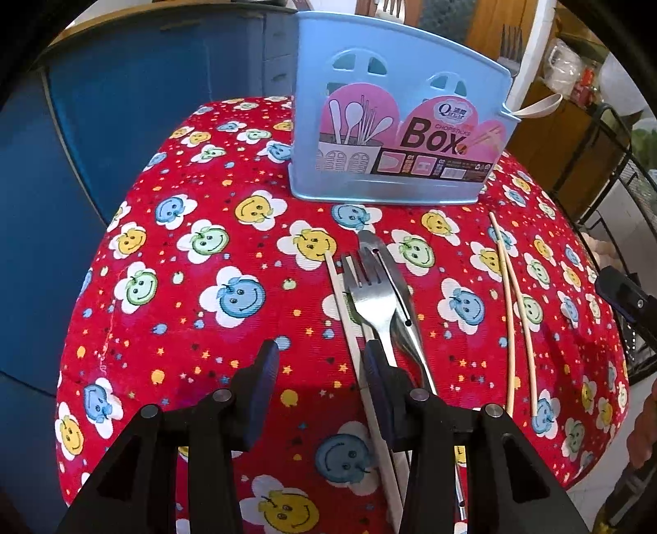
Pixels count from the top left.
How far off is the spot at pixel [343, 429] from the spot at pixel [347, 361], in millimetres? about 36 millimetres
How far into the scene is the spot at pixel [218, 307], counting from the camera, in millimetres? about 139 millimetres
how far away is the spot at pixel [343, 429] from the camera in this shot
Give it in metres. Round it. about 0.11 metres
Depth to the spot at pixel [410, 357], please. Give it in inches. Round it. about 5 inches
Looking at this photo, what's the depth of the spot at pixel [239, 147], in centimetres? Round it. about 23 centimetres
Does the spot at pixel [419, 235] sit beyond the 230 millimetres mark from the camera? nope
